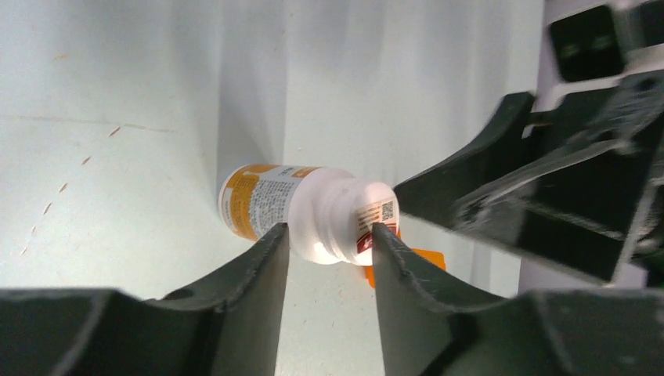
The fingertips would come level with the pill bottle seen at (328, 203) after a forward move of 1 centimetre.
